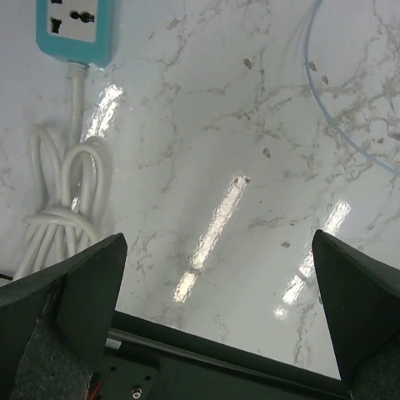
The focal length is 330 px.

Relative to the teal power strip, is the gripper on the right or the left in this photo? Right
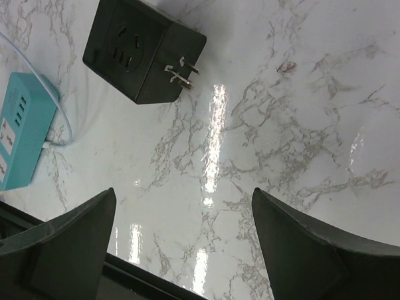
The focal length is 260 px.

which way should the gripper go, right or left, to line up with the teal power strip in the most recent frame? Left
